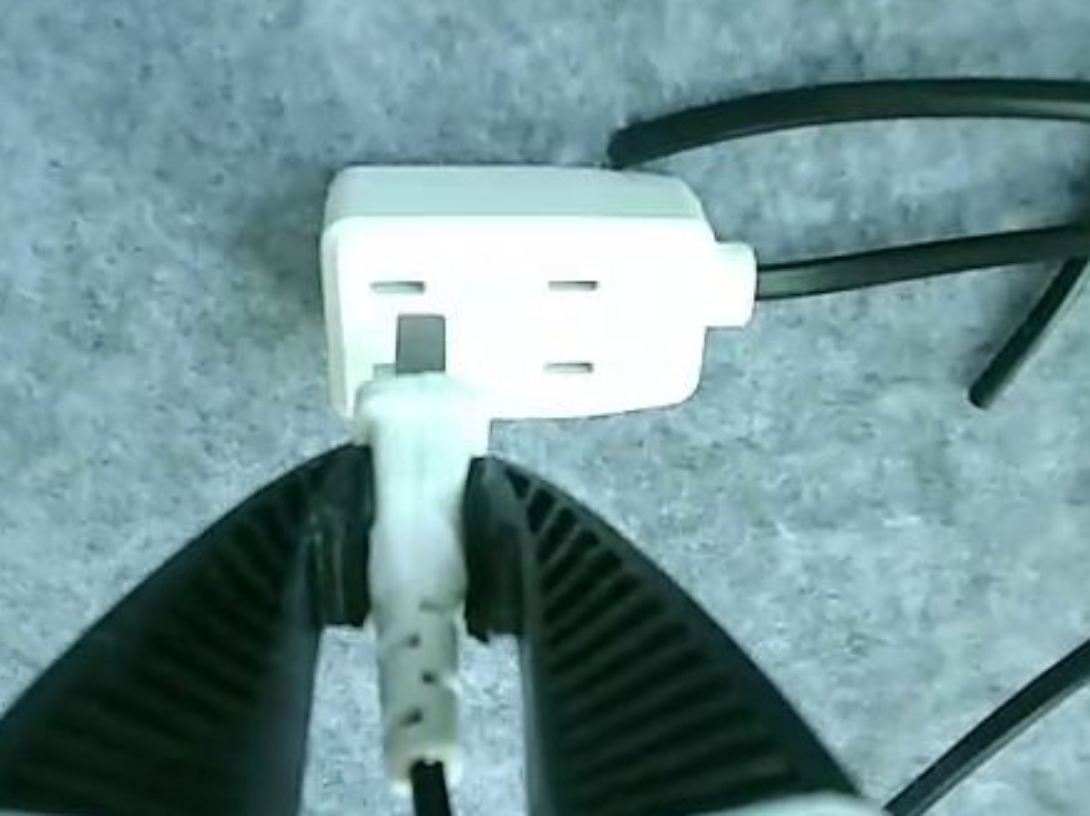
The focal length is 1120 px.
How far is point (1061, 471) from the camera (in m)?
0.175
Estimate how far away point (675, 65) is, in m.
0.149
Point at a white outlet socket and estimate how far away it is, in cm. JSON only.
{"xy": [526, 294], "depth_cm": 14.1}
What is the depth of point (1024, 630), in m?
0.190
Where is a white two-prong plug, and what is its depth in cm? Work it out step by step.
Position in the image: (416, 518)
Opposite edges: (420, 374), (420, 762)
Span in pixels = 762 - 374 = 388 px
Physical span ≈ 4.1 cm
Depth = focal length · physical span / span in pixels = 1120 · 4.1 / 388 = 11.8 cm
